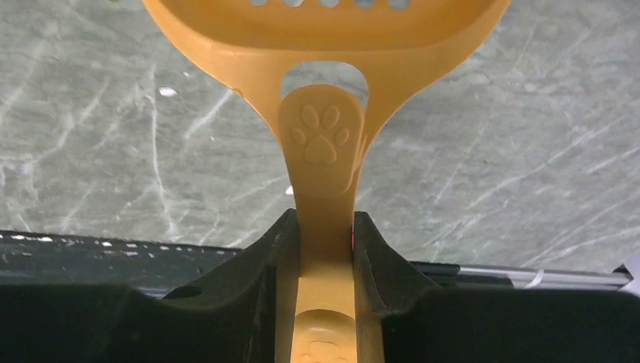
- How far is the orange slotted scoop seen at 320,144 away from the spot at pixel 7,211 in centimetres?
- 25.1cm
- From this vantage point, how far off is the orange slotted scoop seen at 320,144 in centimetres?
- 10.8cm
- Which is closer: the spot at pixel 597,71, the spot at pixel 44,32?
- The spot at pixel 44,32
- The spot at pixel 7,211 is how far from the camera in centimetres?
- 26.1cm
